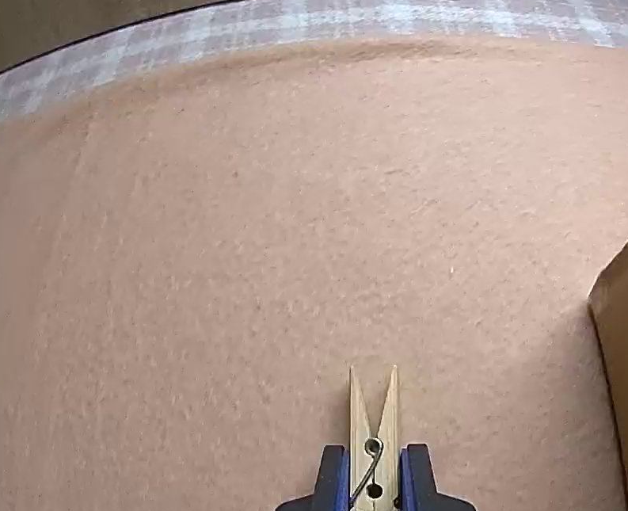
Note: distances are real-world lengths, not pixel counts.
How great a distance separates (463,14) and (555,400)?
0.176m

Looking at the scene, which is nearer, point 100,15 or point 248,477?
point 248,477

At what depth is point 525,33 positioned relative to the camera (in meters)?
0.192

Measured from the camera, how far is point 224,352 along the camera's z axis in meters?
0.140

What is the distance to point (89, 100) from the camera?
0.687ft

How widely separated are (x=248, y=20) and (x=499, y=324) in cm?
18.5

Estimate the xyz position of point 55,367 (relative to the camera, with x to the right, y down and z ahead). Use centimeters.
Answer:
(-9.0, 3.5, 14.8)

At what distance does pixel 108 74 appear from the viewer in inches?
8.74

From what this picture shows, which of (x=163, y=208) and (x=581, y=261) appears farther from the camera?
(x=163, y=208)

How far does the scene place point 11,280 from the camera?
16.9 cm

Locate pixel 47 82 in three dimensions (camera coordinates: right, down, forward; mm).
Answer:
(-151, -101, 233)

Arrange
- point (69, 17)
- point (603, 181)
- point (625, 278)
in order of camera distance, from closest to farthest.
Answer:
point (625, 278) → point (603, 181) → point (69, 17)

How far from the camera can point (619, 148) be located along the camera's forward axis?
152mm

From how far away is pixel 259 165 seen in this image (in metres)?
0.170

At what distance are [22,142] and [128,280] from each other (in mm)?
118

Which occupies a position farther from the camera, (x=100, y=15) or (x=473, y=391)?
(x=100, y=15)

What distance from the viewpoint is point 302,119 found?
0.580ft

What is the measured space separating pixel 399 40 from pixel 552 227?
105mm

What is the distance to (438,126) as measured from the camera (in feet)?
0.544

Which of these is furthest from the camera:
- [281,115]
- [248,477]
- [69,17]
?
[69,17]

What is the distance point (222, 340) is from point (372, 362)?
4.5 cm

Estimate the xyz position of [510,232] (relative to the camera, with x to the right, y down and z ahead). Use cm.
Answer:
(6.0, -0.8, 14.3)

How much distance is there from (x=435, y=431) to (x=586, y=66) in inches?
6.42
